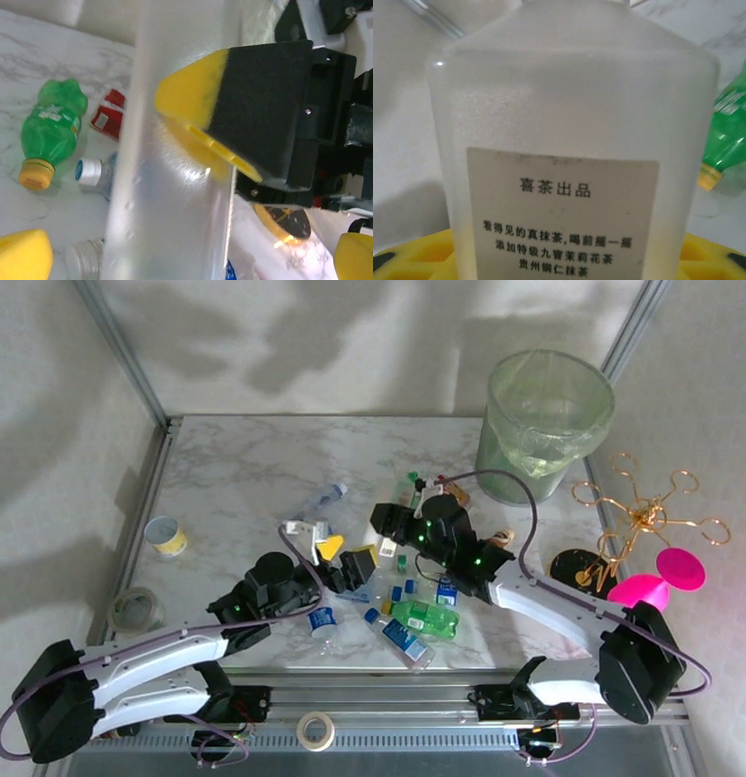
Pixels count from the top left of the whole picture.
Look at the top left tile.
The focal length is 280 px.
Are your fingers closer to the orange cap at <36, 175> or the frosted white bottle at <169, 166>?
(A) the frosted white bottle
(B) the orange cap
A
